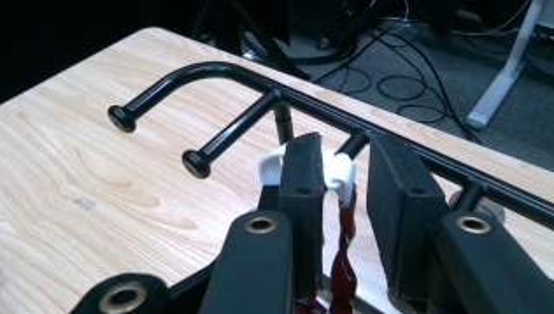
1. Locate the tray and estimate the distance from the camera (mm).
I can't find the tray in this picture.
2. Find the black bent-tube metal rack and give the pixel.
(232, 74)
